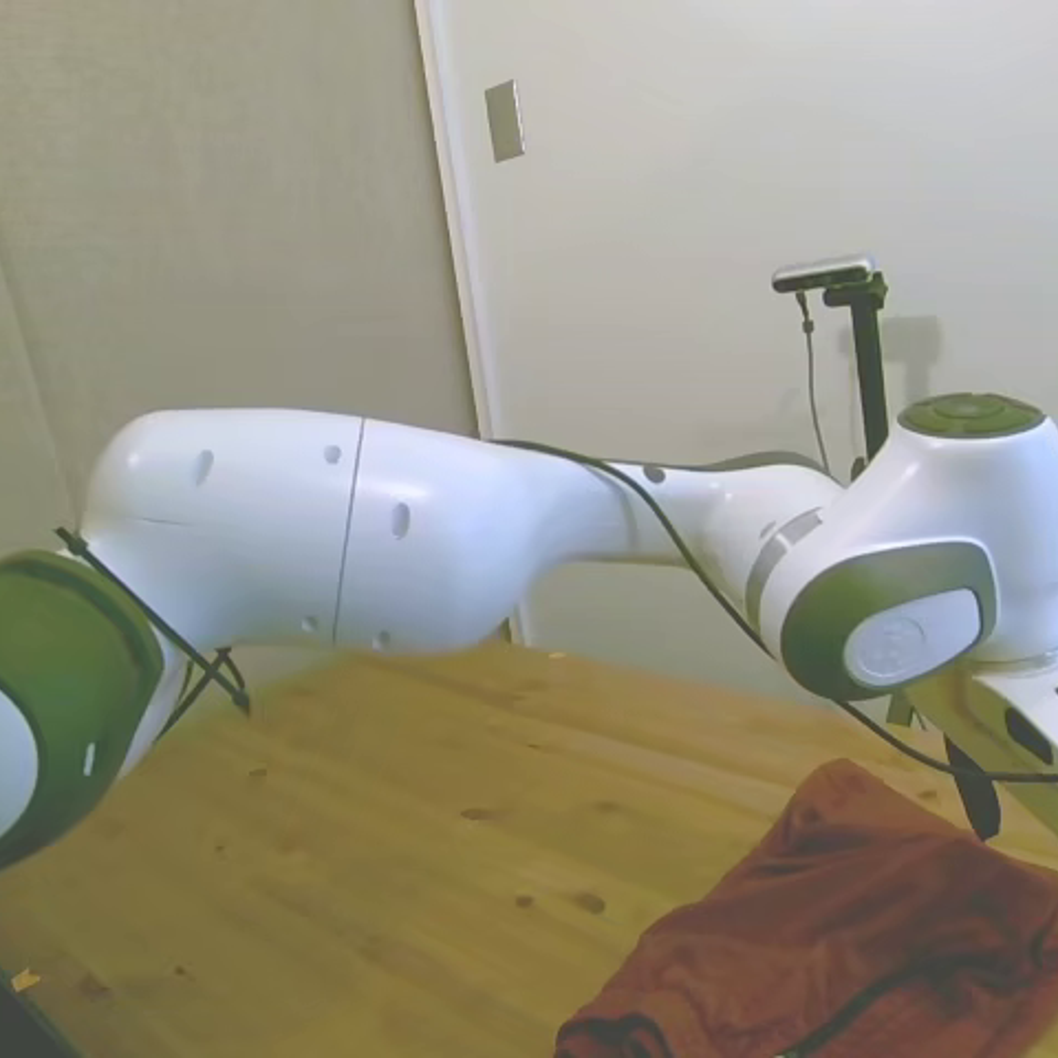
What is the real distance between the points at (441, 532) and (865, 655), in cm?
21.7
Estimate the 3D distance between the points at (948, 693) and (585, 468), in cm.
24.6
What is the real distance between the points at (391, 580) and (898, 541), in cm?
24.5
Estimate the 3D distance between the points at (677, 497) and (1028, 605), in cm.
19.2
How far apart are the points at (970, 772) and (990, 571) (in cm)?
23.7
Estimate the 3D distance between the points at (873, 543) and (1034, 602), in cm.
9.8
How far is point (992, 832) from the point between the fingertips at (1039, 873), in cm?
4.1
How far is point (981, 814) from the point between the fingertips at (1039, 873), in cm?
4.8
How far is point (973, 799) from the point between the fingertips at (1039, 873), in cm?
5.9
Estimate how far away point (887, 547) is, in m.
0.430
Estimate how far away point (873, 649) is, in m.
0.429
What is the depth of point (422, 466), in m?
0.374
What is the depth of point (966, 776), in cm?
61.2
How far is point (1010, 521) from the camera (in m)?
0.431
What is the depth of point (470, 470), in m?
0.384
